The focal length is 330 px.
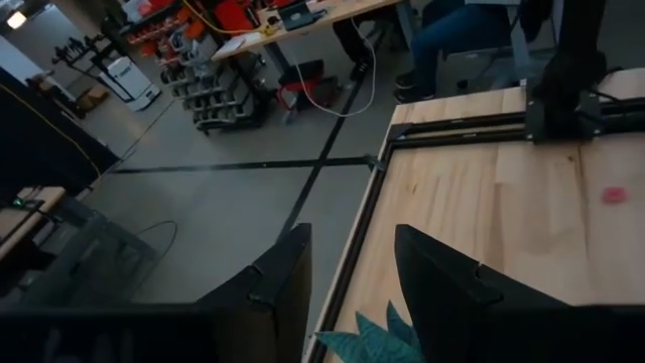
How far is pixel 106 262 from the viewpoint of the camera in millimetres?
2678

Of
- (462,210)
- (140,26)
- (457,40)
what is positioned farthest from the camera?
(140,26)

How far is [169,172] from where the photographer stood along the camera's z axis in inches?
139.83

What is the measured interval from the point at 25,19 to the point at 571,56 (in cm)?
690.9

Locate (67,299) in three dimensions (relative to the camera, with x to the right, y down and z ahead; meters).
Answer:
(-1.860, 0.833, 2.328)

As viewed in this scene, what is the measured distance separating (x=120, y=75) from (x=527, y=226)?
6403 millimetres

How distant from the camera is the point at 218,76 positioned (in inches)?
122.15

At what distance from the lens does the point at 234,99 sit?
325.3 centimetres

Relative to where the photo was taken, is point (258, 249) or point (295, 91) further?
point (295, 91)

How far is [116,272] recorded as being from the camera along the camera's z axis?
270.1 centimetres

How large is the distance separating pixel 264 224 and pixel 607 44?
7.683 feet

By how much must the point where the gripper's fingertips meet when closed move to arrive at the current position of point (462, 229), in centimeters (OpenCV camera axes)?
(25.9, 6.9, 52.7)

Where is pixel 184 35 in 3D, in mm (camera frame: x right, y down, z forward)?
(-1200, -1277, 2779)

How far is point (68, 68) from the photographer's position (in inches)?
211.42

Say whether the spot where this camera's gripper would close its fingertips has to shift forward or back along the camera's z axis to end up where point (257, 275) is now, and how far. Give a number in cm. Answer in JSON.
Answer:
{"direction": "back", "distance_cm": 4.0}

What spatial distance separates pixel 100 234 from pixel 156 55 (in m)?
1.86

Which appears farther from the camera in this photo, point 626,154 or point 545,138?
point 545,138

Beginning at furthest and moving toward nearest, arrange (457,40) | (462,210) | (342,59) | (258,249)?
(342,59) > (258,249) > (457,40) > (462,210)

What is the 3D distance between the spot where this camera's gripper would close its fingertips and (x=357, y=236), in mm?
624

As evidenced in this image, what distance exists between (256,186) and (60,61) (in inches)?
196.27

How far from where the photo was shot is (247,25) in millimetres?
2737

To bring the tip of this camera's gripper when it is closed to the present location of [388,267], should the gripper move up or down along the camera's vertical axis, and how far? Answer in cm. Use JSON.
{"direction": "down", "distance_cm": 14.7}

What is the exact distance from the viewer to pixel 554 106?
2.032 ft

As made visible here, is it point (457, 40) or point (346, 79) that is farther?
point (346, 79)

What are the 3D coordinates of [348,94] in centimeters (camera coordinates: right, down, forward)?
(21.4, -82.3, 297.4)

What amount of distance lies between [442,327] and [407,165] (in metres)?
0.77

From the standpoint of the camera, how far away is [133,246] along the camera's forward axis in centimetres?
257.1
